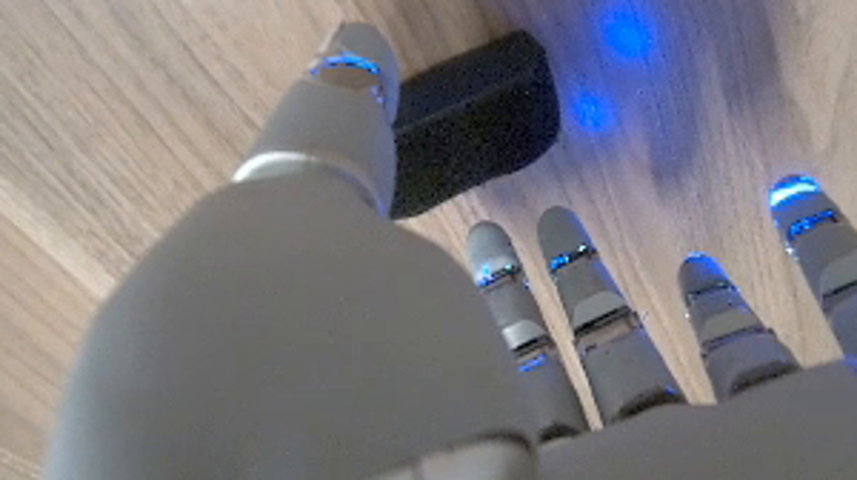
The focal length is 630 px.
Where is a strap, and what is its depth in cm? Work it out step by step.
Position in the image: (467, 118)
Edge pixels: (437, 63), (489, 181)
Span in the image = sqrt((489 - 437)^2 + (181 - 63)^2) = 129 px
Actual span ≈ 3.6 cm
Distance from the camera = focal length * actual span / span in the image = 630 * 3.6 / 129 = 17.6 cm
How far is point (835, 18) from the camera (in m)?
0.22
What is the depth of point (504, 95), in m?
0.18
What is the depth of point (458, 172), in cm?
18.6
